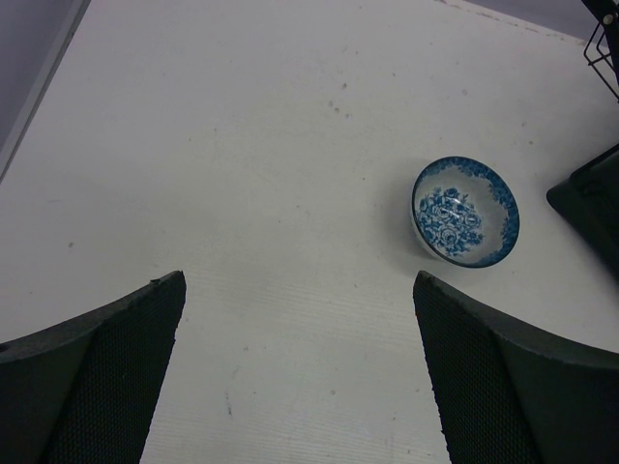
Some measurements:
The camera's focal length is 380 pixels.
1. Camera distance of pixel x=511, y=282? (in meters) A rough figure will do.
0.42
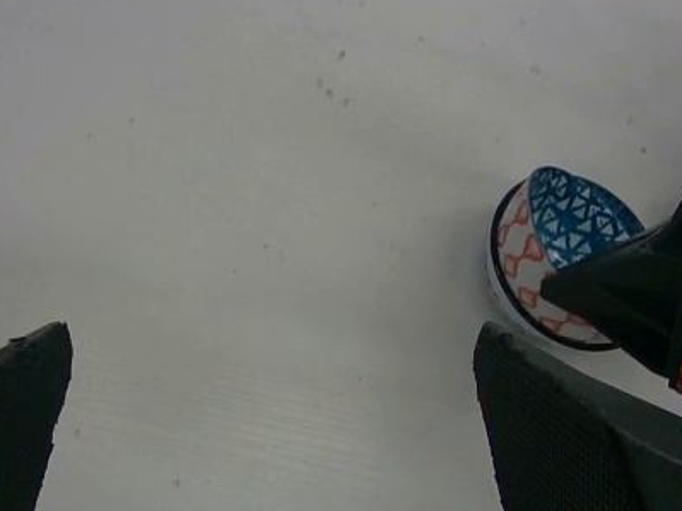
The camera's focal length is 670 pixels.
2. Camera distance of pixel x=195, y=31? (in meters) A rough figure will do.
0.47
